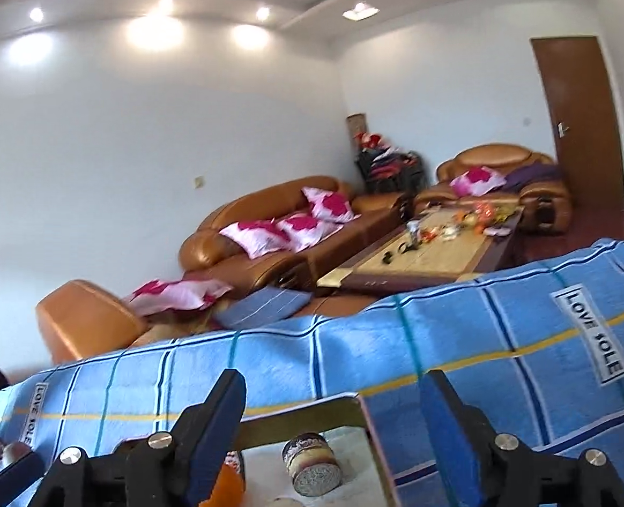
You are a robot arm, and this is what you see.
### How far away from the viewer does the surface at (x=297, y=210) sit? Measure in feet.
9.7 feet

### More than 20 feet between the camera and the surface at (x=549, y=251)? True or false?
false

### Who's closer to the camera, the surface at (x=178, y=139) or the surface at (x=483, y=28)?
the surface at (x=178, y=139)

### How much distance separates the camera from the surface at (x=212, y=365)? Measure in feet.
0.9 feet

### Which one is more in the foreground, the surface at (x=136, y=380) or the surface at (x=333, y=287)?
the surface at (x=136, y=380)

